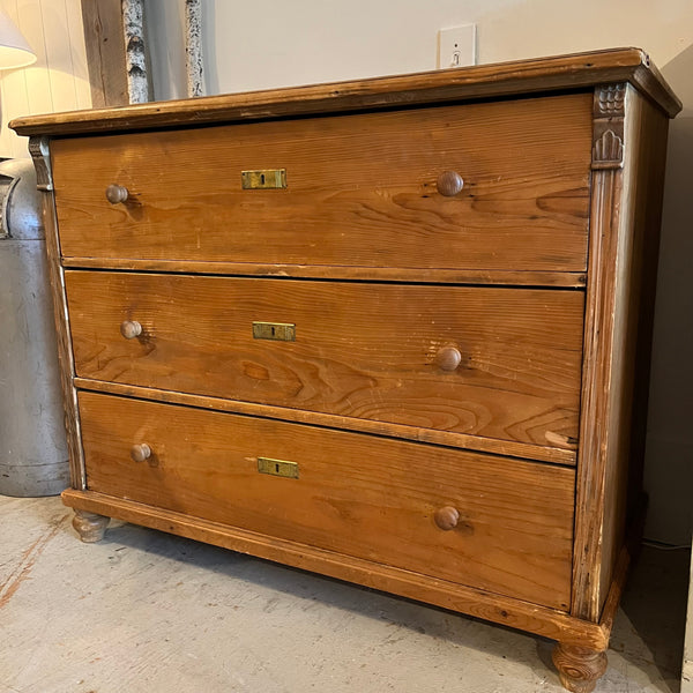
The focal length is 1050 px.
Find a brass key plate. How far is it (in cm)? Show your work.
Pixel: (263, 179)
Opposite edges: (240, 180), (285, 178)
Span in the image = sqrt((285 - 240)**2 + (180 - 178)**2) = 45 px
Real span ~ 7.3 cm
Depth = focal length * real span / span in the image = 1050 * 7.3 / 45 = 170.3 cm
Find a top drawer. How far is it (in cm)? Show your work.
Pixel: (342, 191)
Opposite edges: (56, 195), (587, 181)
Span in the image = sqrt((587 - 56)**2 + (195 - 181)**2) = 531 px
Real span ~ 83.0 cm
Depth = focal length * real span / span in the image = 1050 * 83.0 / 531 = 164.1 cm
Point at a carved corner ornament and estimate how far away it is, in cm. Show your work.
Pixel: (609, 126)
Opposite edges: (606, 168), (611, 84)
Span in the image = sqrt((611 - 606)**2 + (168 - 84)**2) = 84 px
Real span ~ 11.6 cm
Depth = focal length * real span / span in the image = 1050 * 11.6 / 84 = 145.0 cm
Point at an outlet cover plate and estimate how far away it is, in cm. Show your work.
Pixel: (456, 46)
Opposite edges: (442, 68), (470, 24)
Span in the image = sqrt((470 - 442)**2 + (68 - 24)**2) = 52 px
Real span ~ 10.2 cm
Depth = focal length * real span / span in the image = 1050 * 10.2 / 52 = 206.0 cm
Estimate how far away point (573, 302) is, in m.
1.526
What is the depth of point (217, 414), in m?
1.865
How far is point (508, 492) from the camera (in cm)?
162.5
